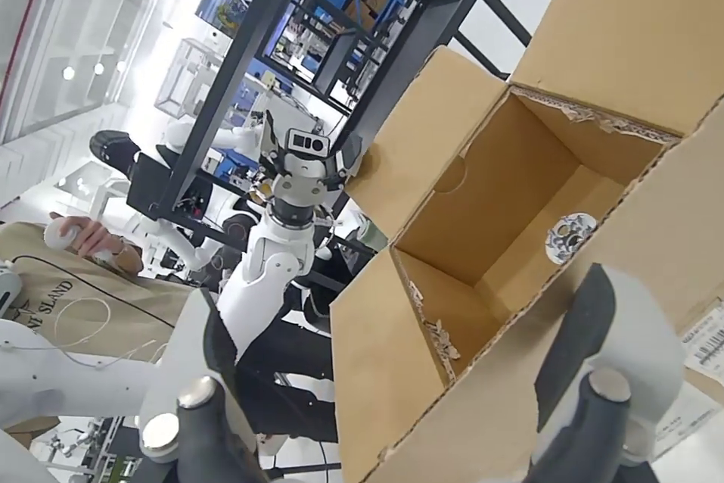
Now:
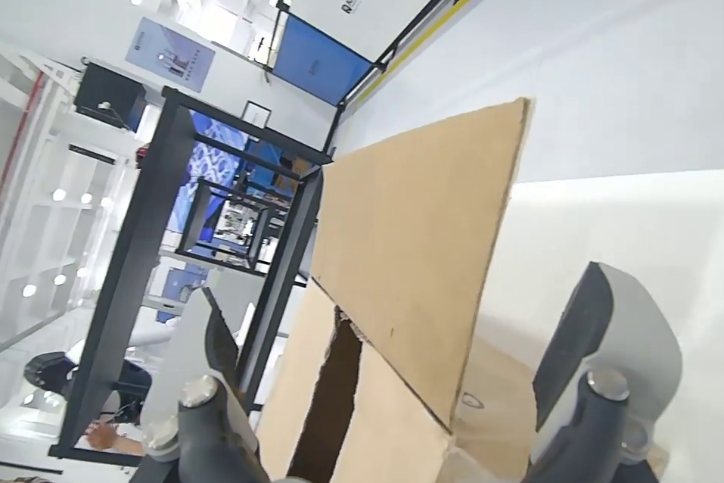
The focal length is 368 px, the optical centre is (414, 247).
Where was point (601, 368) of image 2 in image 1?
on the gripper
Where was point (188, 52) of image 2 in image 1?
out of view
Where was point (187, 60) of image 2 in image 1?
out of view
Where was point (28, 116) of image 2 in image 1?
out of view
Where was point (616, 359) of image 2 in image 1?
on the gripper
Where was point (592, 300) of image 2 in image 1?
on the gripper
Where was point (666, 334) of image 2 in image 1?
on the gripper
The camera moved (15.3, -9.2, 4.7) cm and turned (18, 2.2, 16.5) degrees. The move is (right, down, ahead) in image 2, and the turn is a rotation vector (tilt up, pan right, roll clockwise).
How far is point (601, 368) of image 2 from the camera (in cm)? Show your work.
Match in image 1: it moves with the camera, so can't triangulate
Depth by eye ~ 7.3 cm
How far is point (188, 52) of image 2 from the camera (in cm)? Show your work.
Match in image 1: out of view, so can't triangulate
Depth by eye ~ 327.0 cm
